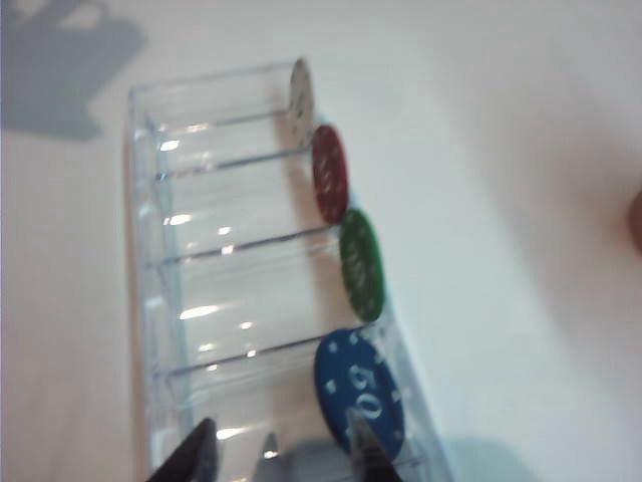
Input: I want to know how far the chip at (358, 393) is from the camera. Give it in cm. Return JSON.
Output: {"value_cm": 12.0}
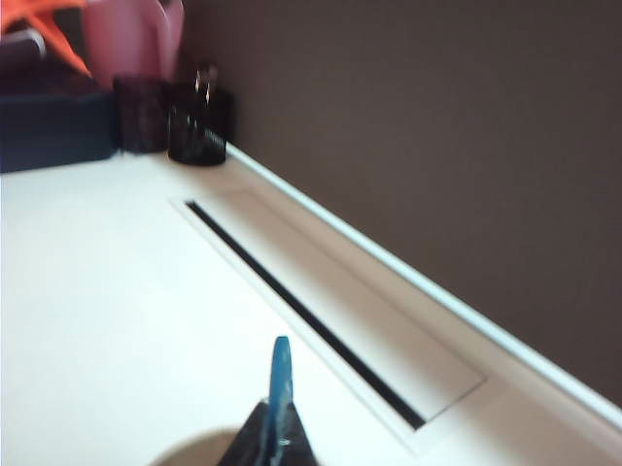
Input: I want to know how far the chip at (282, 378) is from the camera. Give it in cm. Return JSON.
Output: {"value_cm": 10.2}
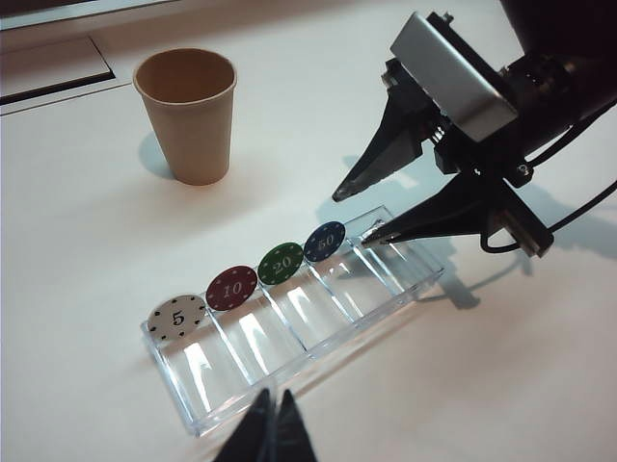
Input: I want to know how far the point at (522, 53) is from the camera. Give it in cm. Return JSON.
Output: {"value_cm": 60.0}
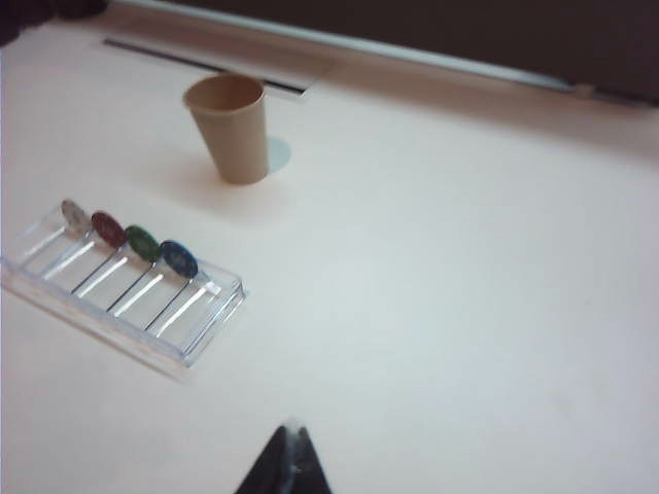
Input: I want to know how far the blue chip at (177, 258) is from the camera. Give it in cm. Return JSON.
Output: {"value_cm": 39.1}
